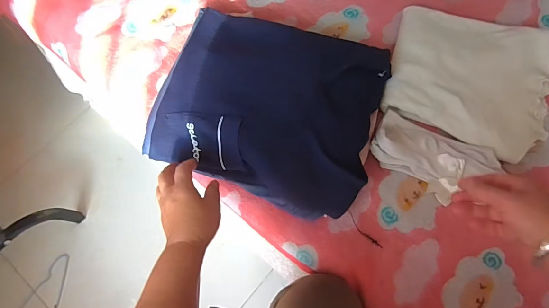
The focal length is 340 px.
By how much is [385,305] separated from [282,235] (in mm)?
185

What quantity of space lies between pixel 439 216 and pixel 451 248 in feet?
0.171

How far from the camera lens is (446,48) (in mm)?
613

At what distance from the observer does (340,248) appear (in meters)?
0.511

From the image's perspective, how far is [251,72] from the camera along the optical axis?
0.538 m

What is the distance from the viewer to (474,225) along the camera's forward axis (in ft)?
1.355

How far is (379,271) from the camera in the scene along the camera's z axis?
498 millimetres

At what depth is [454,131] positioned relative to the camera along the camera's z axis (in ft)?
1.877

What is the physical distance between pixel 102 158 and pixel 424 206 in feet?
2.814

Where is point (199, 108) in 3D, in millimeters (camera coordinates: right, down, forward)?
(-116, -71, 529)

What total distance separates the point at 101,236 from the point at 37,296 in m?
0.209

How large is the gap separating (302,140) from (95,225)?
2.571 ft

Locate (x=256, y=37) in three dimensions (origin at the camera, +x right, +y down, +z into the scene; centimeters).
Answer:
(-3.0, -19.8, 57.6)

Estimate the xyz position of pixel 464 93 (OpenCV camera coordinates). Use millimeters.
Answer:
(336, -107, 583)

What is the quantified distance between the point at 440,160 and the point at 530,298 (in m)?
0.238

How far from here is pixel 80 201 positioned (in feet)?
3.296

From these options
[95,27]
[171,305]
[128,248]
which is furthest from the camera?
[128,248]

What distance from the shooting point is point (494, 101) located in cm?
57.6

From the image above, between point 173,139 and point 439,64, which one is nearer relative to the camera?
point 173,139

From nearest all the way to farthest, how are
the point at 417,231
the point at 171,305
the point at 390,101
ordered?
the point at 171,305
the point at 417,231
the point at 390,101

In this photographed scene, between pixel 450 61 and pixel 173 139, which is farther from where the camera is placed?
pixel 450 61

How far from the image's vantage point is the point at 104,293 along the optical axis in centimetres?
96.1
